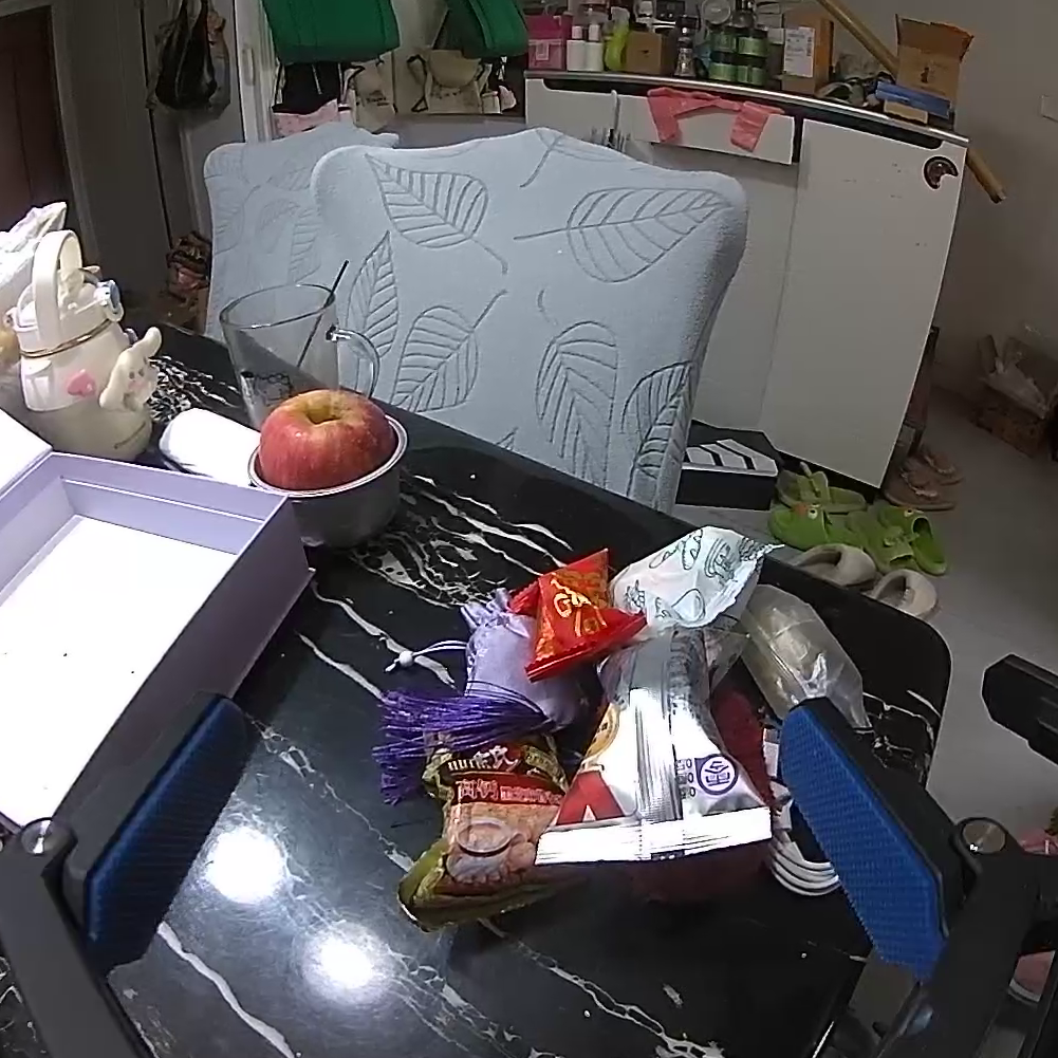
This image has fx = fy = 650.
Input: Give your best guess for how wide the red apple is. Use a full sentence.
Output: The red apple has a width of 0.078 metres.
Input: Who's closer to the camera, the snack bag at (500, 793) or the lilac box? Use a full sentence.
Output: Weighing the snack bag at (500, 793) against the lilac box for camera distance, the nearer is the snack bag.
